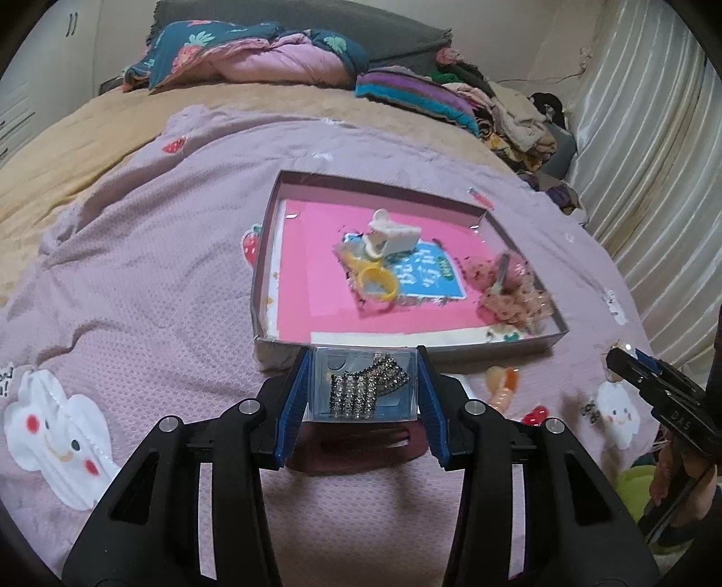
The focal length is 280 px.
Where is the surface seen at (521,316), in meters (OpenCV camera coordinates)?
(0.170, 0.030, 0.257)

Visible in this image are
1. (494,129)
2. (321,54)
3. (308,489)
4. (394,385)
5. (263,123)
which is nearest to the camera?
(394,385)

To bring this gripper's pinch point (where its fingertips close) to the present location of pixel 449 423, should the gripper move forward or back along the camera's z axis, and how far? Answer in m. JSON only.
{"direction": "back", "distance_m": 0.059}

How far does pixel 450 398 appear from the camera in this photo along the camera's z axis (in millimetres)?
82

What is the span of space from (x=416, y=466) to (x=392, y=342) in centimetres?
10.1

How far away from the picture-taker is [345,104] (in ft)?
2.61

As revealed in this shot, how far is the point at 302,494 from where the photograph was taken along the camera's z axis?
129 millimetres

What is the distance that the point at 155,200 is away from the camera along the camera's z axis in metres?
0.24

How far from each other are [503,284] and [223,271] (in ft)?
0.89

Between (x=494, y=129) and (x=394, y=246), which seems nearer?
(x=394, y=246)

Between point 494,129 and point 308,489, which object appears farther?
point 494,129

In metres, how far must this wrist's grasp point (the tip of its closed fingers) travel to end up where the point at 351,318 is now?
0.10

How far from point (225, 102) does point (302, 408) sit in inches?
34.39

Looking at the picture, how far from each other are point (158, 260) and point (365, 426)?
22.4 cm

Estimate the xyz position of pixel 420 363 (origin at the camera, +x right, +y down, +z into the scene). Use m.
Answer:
(0.024, 0.030, 0.107)

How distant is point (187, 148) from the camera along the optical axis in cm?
32.8

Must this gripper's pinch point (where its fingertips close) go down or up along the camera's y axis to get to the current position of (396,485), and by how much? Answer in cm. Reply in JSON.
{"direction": "down", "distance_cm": 9.3}

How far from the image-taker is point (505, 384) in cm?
20.6

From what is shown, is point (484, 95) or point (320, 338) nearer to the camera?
point (320, 338)

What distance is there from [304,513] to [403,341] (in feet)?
0.50

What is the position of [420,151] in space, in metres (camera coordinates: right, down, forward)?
(0.139, -0.313, 0.576)

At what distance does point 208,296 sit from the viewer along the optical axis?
0.20 m

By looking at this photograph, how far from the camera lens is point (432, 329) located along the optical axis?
0.24m

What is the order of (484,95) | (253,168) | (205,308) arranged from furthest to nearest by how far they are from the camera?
(484,95), (253,168), (205,308)

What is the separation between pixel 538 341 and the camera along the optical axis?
0.732 ft

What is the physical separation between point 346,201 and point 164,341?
0.857ft

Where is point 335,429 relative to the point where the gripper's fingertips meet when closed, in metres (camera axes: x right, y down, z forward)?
(-0.015, 0.051, 0.022)
